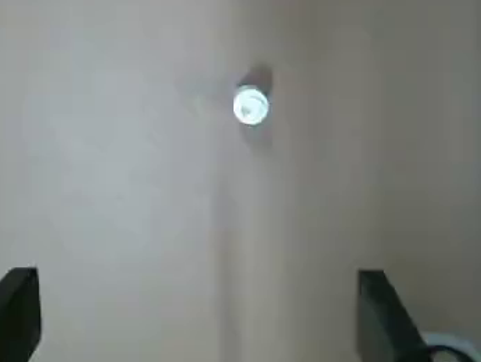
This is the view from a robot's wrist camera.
> What distance along the pointing axis separates the jaws from the upright vitamin box at column 252, row 105 (m)?
About 0.355m
> In the tool frame, what's the up-or-down component of the offset to the upright vitamin box at column 252, row 105 from the tool axis (m)?
Up by 0.003m
> What lateral offset separates the upright vitamin box at column 252, row 105 from the gripper's fingertips (m)?
Right by 0.023m
